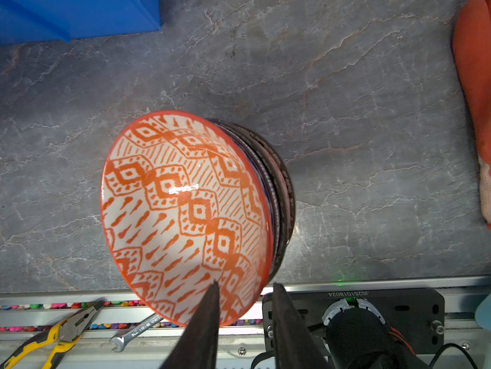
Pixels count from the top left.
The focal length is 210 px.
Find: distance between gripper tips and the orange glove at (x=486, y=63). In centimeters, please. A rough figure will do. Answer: 27 cm
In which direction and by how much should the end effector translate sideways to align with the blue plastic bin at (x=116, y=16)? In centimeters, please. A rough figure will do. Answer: left 11 cm
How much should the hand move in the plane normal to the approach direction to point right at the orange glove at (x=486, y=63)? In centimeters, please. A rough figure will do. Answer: right 21 cm / up 9 cm
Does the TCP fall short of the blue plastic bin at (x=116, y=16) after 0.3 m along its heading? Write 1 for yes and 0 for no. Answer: 0
